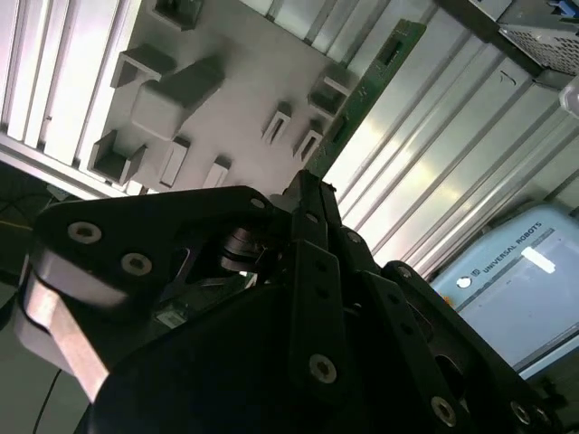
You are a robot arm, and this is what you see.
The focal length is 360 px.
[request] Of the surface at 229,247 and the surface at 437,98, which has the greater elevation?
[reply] the surface at 229,247
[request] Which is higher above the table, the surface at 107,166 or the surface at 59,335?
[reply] the surface at 59,335
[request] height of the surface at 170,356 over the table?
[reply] ~32.6 cm
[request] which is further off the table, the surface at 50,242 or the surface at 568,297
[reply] the surface at 50,242
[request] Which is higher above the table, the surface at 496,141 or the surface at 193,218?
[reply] the surface at 193,218
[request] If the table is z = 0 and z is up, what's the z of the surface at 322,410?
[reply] ~33.0 cm
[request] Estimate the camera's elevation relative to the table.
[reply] ~36.4 cm
